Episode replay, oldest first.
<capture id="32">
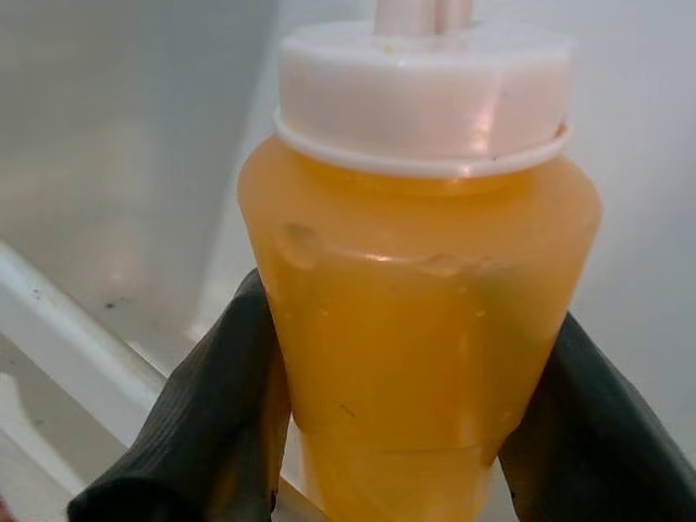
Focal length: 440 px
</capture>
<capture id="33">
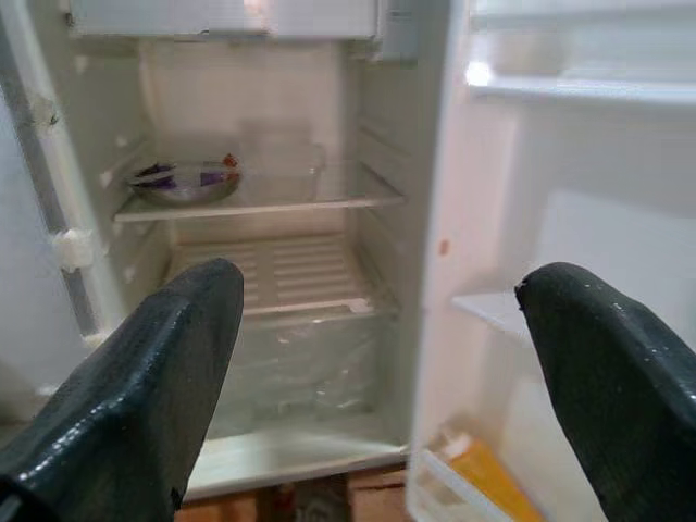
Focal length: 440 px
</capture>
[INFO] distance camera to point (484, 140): 38.3 cm
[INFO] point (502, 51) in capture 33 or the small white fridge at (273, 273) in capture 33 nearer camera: Point (502, 51) in capture 33
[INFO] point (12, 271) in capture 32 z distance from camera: 9.4 cm
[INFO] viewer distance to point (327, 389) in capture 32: 6.5 cm
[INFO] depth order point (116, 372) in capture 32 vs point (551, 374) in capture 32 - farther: Point (116, 372) in capture 32
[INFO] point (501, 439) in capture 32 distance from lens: 7.0 cm
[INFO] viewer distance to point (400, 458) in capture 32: 6.9 cm
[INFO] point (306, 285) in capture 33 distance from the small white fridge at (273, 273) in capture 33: 7.7 cm
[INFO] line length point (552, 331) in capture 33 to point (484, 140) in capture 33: 32.7 cm
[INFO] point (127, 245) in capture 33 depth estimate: 60.3 cm
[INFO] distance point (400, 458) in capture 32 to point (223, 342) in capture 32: 3.4 cm
